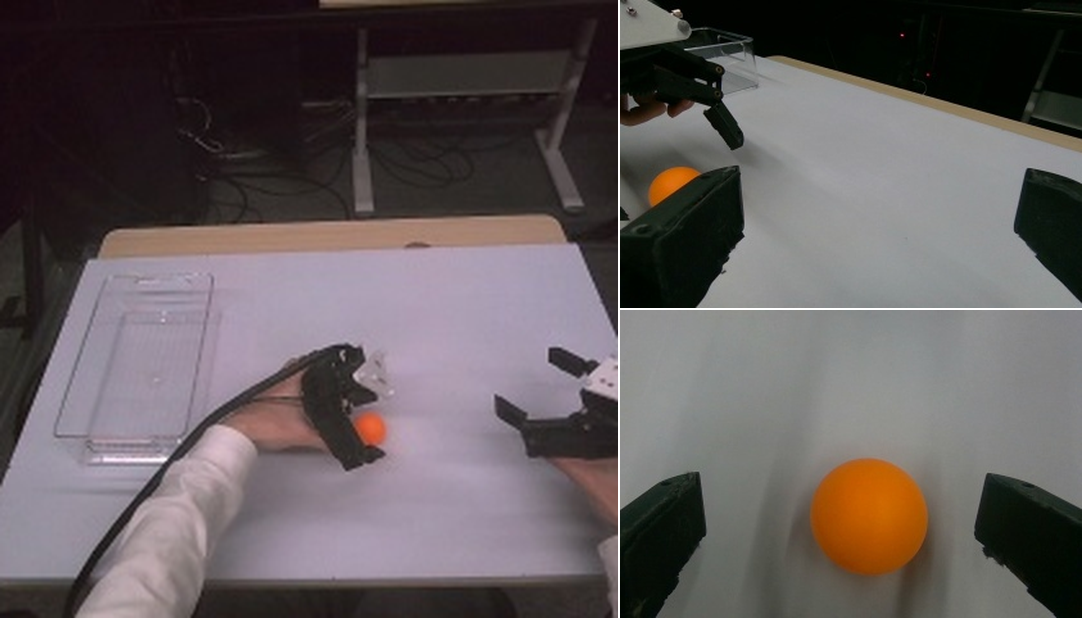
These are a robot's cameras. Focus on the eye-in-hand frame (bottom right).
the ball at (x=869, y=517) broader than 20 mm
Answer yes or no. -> yes
